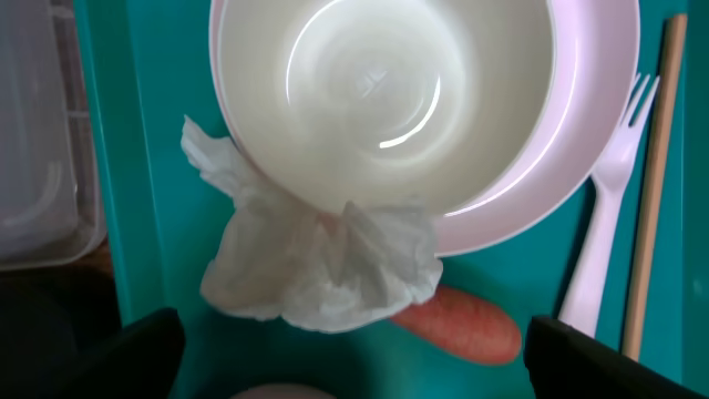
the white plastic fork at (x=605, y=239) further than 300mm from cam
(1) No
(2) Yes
(1)

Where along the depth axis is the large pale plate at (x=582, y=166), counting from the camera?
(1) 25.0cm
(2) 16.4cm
(2)

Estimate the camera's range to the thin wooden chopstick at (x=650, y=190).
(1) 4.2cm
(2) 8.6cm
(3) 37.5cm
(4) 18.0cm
(4)

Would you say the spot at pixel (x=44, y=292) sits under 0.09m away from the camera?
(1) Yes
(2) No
(2)

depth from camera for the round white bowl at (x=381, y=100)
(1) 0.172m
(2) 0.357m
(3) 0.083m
(1)

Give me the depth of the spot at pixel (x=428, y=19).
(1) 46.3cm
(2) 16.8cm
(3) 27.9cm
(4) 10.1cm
(2)

